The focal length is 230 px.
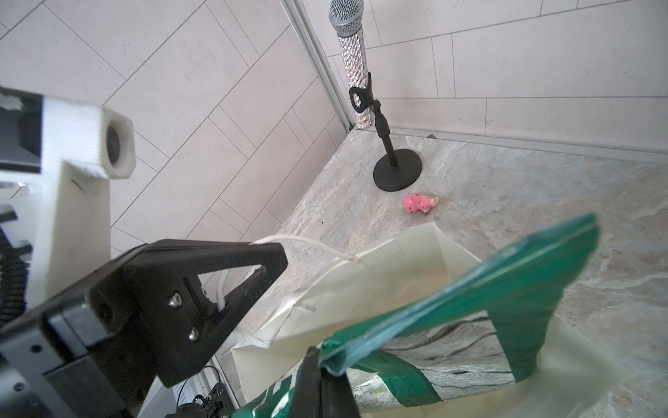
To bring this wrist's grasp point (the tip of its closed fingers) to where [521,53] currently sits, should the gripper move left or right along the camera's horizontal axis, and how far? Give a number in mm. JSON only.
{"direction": "right", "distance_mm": 298}

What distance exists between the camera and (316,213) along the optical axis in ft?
2.12

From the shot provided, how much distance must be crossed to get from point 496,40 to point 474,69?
50mm

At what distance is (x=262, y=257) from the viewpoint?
150mm

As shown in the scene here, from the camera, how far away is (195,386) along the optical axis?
0.56 meters

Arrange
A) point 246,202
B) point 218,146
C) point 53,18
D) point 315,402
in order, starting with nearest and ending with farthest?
1. point 315,402
2. point 53,18
3. point 218,146
4. point 246,202

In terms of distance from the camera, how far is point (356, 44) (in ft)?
1.18

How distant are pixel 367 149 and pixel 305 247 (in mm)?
316

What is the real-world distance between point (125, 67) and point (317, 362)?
59.3 cm

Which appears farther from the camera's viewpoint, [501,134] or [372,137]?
[372,137]

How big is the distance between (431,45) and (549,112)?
22.6 cm

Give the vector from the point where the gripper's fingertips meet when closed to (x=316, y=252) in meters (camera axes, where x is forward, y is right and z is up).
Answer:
(0.487, -0.021, -0.023)

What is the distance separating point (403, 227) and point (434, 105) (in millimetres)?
266

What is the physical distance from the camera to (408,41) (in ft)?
1.48

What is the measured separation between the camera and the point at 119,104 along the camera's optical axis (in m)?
0.44

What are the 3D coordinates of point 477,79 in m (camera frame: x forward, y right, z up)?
(0.419, 0.274, 0.236)

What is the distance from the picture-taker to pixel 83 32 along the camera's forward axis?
38.9cm

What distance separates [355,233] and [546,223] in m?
0.34

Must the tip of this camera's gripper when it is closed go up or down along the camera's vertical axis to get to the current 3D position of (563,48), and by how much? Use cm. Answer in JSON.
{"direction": "up", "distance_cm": 27.3}

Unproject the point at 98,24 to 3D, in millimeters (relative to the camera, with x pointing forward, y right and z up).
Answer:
(396, -379, 310)

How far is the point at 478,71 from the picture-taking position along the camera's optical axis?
1.337 feet

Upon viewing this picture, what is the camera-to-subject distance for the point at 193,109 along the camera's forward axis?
520 millimetres

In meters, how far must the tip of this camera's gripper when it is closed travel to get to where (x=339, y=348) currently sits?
0.02

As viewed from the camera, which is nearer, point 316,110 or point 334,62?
point 334,62

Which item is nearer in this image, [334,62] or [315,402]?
[315,402]

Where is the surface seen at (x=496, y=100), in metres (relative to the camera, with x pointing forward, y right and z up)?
(0.424, 0.313, 0.204)

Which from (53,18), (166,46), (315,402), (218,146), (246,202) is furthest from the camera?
(246,202)
